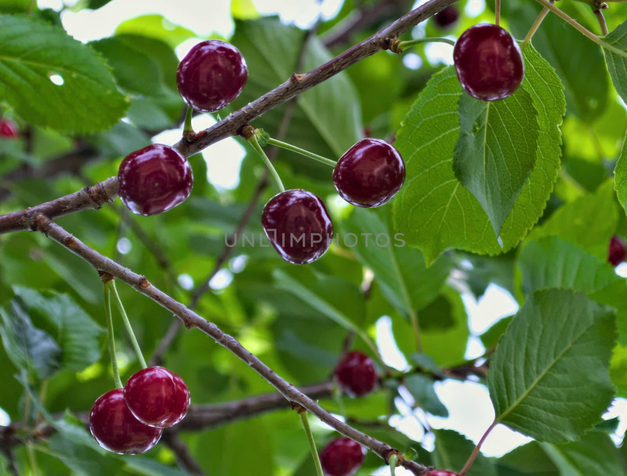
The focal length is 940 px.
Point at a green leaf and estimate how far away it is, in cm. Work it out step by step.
Pixel: (437, 181)
Opposite edges: (412, 245), (548, 64)
Span in the image = √((548 − 412)² + (245 − 64)²) = 226 px
Real span ≈ 6.7 cm
Depth = focal length × real span ÷ span in the image = 940 × 6.7 ÷ 226 = 27.9 cm
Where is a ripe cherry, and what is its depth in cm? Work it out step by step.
Pixel: (488, 62)
Opposite edges: (473, 26), (503, 98)
Span in the image = √((503 − 473)² + (98 − 26)²) = 78 px
Real span ≈ 1.9 cm
Depth = focal length × real span ÷ span in the image = 940 × 1.9 ÷ 78 = 22.9 cm
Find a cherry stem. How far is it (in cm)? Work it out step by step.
Pixel: (111, 335)
Opposite edges: (105, 283), (117, 387)
Span in the image = √((117 − 105)² + (387 − 283)²) = 105 px
Real span ≈ 2.8 cm
Depth = focal length × real span ÷ span in the image = 940 × 2.8 ÷ 105 = 25.1 cm
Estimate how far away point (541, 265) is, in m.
0.345
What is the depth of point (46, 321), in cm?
33.1
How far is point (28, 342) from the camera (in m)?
0.326
